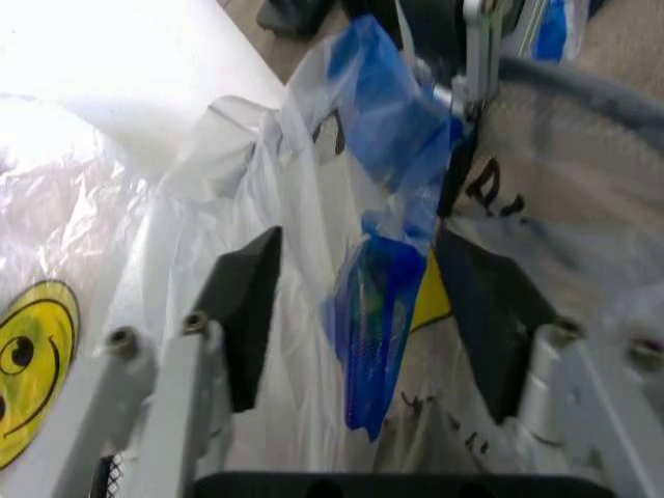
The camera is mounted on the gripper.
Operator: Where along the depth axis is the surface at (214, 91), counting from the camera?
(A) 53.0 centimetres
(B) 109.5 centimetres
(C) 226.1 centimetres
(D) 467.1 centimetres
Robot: (A) 53.0 centimetres
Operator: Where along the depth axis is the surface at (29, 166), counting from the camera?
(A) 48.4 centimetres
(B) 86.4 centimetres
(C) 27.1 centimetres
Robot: (C) 27.1 centimetres
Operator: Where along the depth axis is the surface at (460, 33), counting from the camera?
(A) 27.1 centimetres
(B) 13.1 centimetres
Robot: (B) 13.1 centimetres
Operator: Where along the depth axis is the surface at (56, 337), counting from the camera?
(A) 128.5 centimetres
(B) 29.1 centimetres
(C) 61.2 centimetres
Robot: (B) 29.1 centimetres
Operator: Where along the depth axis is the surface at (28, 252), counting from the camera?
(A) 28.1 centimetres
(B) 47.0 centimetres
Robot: (A) 28.1 centimetres
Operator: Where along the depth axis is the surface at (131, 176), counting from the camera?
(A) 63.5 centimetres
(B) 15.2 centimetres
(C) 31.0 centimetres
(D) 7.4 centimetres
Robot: (C) 31.0 centimetres
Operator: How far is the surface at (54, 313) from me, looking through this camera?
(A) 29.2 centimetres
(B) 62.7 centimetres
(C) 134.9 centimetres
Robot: (A) 29.2 centimetres
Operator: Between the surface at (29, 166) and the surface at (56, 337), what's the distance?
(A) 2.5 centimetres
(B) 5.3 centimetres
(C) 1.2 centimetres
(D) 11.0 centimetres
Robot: (D) 11.0 centimetres
